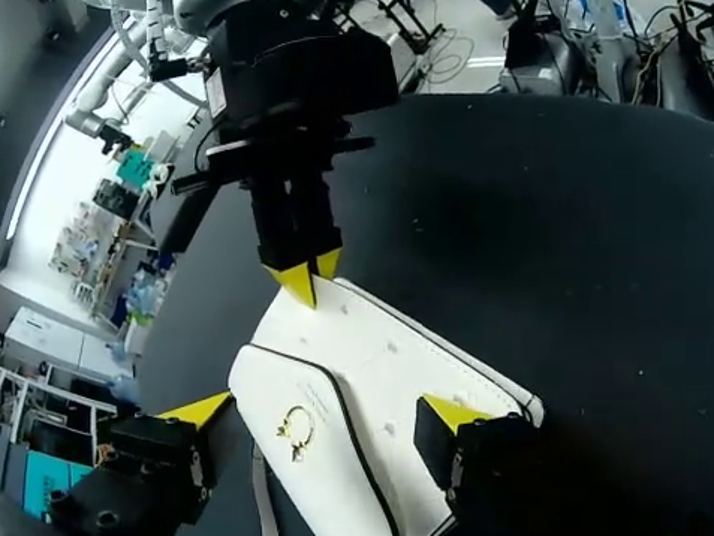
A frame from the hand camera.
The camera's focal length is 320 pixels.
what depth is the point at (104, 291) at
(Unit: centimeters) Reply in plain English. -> From the lens, the point at (104, 291) is about 355.4 cm away.
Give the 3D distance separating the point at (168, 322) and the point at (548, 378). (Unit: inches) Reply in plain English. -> Straight-line distance, the point at (168, 322) to the point at (548, 378): 25.7 in.
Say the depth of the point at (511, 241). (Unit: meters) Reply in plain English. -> The point at (511, 241) is at a depth of 0.191 m.
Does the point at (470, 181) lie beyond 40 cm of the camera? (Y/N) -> N.
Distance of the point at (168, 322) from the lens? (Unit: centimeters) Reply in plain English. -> The depth of the point at (168, 322) is 56.6 cm.
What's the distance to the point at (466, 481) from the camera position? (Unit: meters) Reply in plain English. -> Seen from the camera, the point at (466, 481) lies at a depth of 0.062 m.
